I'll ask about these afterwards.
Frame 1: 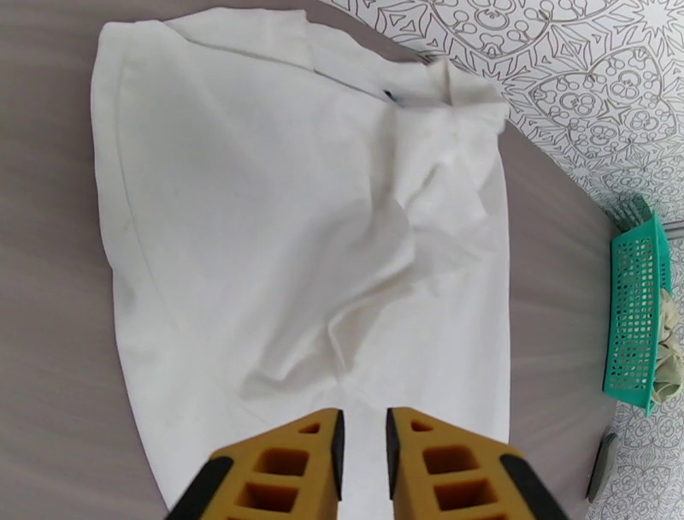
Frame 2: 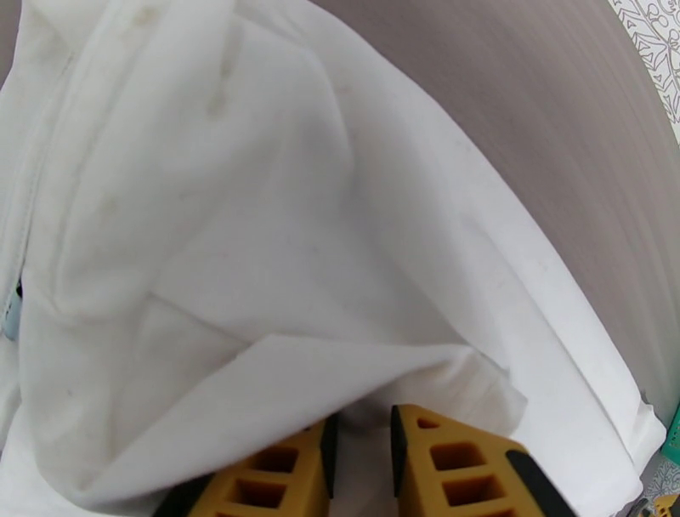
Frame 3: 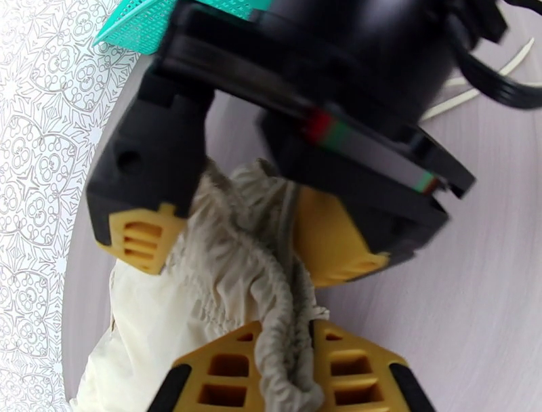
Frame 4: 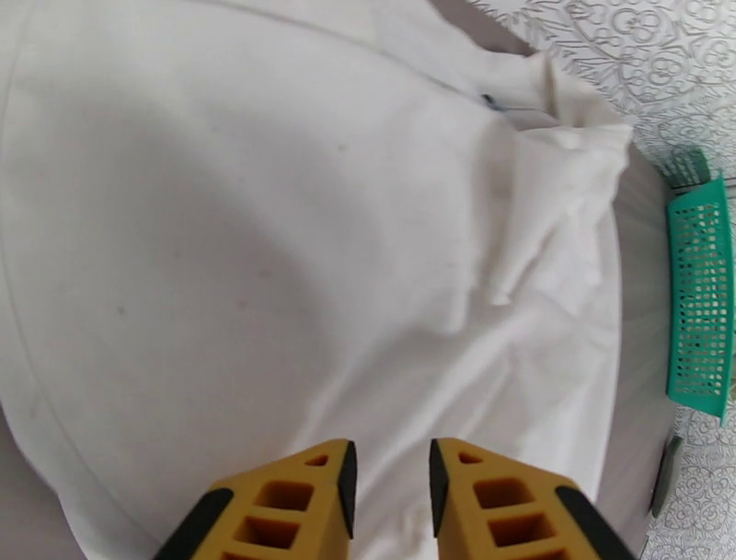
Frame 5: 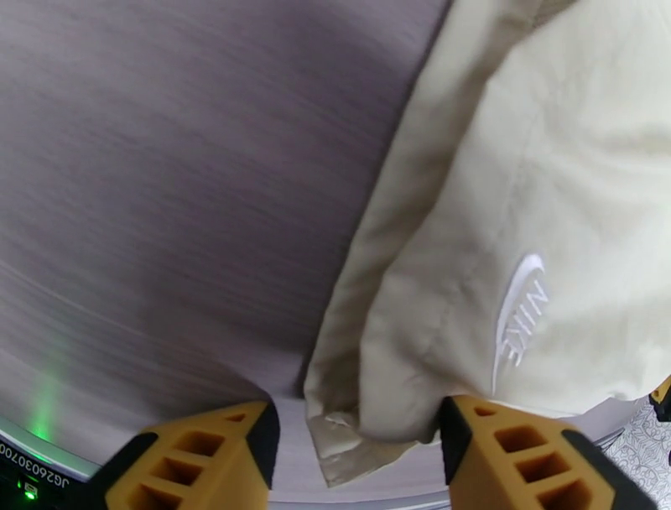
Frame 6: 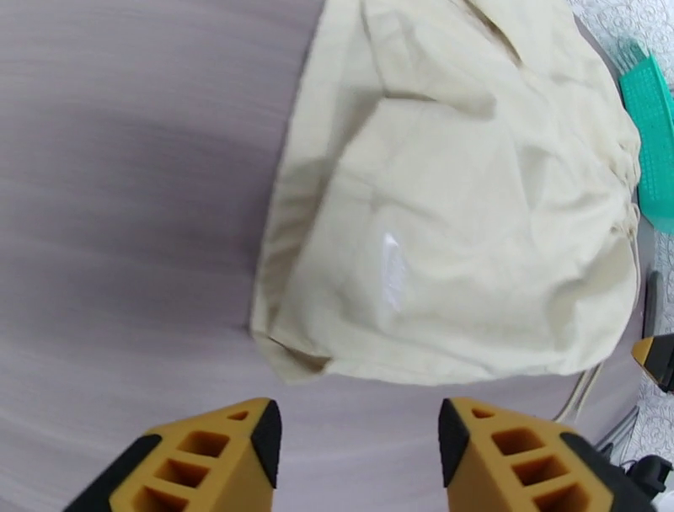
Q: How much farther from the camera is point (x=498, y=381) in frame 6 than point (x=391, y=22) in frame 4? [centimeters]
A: 9.7
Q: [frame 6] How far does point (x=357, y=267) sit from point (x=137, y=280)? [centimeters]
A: 10.7
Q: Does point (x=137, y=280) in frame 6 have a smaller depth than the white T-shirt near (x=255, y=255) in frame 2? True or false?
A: False
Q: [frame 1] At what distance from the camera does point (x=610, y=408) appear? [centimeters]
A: 52.2
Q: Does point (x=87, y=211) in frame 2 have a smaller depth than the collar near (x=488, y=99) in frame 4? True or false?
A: True
